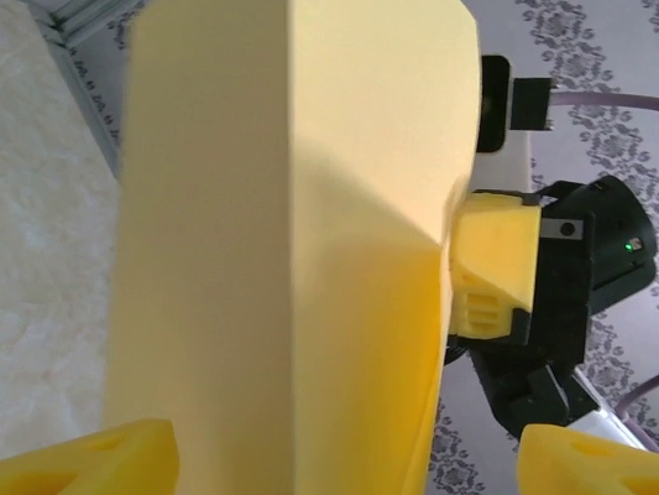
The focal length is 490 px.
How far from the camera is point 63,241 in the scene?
50.3 cm

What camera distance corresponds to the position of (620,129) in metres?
0.621

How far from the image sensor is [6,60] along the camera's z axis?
1.832ft

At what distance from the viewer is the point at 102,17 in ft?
2.390

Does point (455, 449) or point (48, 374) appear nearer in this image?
point (48, 374)

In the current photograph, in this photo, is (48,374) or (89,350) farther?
(89,350)

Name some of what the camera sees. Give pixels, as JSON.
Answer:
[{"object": "sheet", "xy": [291, 214]}]

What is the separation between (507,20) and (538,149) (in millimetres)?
171

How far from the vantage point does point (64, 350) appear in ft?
1.442

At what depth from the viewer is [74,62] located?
0.736 meters

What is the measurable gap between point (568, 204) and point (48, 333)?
0.431 m

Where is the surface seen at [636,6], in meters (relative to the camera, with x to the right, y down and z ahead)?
(0.384, -0.301, 0.604)

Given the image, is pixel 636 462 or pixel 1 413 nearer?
pixel 636 462

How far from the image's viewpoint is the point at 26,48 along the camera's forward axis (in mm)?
601

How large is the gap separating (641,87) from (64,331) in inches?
28.23

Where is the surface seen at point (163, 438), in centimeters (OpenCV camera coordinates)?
(-3.0, 3.5, 8.7)

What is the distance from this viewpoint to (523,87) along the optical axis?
0.633ft
